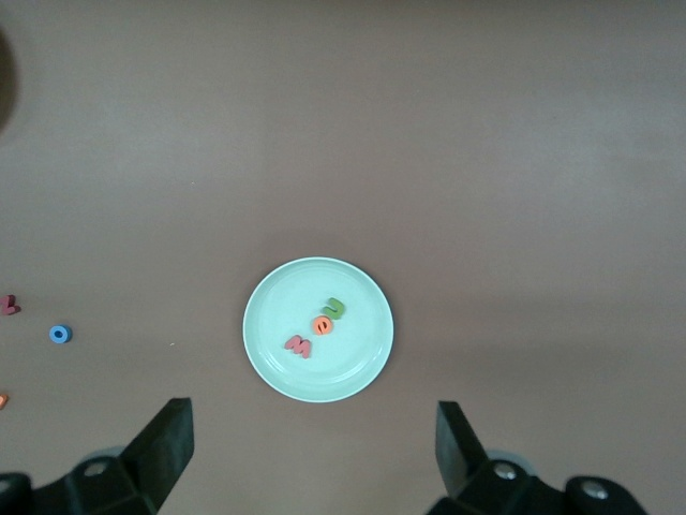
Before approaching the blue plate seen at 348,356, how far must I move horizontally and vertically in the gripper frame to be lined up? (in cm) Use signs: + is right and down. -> 1.9, 12.1
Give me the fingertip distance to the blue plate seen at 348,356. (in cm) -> 41.5
